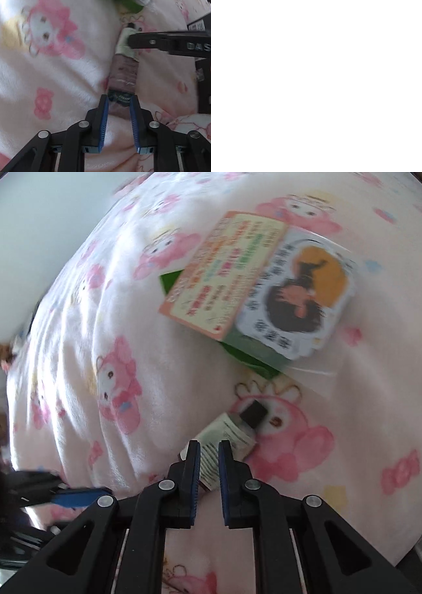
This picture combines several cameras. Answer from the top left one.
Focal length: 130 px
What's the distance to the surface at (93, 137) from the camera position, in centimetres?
7.8 cm.

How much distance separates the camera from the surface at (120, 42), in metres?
0.169 m.

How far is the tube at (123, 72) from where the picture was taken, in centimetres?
15.8 cm.

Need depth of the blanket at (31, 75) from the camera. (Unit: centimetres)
12.3 cm.

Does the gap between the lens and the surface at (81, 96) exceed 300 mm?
No.

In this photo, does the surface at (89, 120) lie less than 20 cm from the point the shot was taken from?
Yes.

